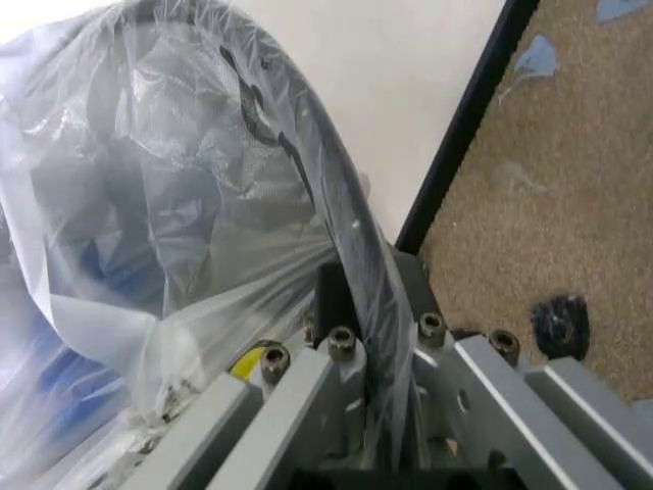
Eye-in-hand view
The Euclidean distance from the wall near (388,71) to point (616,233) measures twenty-nine centimetres.
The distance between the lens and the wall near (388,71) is forty-one centimetres.
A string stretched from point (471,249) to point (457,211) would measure five centimetres.
